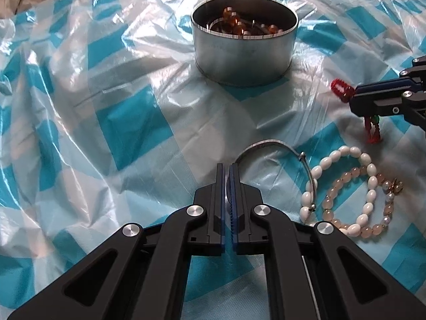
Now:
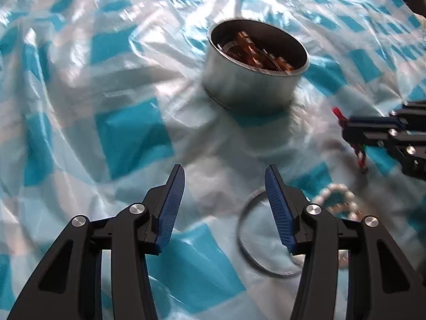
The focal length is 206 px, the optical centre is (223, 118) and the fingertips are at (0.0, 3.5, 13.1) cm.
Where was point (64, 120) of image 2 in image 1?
[70, 124]
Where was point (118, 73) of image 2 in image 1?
[113, 70]
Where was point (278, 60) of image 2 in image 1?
[268, 28]
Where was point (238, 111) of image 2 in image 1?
[234, 85]
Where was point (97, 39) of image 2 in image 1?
[92, 45]
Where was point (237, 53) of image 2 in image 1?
[221, 27]
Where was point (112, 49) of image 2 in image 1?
[106, 50]
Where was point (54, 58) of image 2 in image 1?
[54, 70]
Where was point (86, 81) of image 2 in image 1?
[84, 83]
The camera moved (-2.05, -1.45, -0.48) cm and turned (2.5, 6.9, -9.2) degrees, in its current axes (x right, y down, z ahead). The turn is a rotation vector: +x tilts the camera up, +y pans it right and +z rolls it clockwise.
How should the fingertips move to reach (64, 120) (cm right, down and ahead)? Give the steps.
In image 1: (70, 124)
Lens distortion: large, but it mostly cancels out here
Corrected for the turn = (70, 124) rotated by (-2.5, -6.9, 9.2) degrees = (28, 105)
Shift in x = 28 - 64 = -36 px
Pixels from centre = 28 - 223 = -195 px
Depth = (focal length * move right - pixels from centre * move ahead) / shift = (206 * (-2.05) - (-195) * (-0.48)) / (-36) = (-422.3 - 93.6) / (-36) = -515.9 / (-36) = 14.3 cm
Right of the camera ~ -14.1 cm
Down from the camera ~ 0.2 cm
Offset = (right, down, depth) - fingertips = (-14.1, 0.2, 14.3) - (0.0, 3.5, 13.1) = (-14.1, -3.3, 1.2) cm
Between the fingers? no
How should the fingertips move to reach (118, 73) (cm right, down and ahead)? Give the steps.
In image 1: (113, 70)
Lens distortion: too large to triangulate
Depth by eye ~ 16.3 cm
Right of the camera ~ -9.3 cm
Down from the camera ~ -4.0 cm
Offset = (right, down, depth) - fingertips = (-9.3, -4.0, 16.3) - (0.0, 3.5, 13.1) = (-9.3, -7.5, 3.2) cm
Between the fingers? no
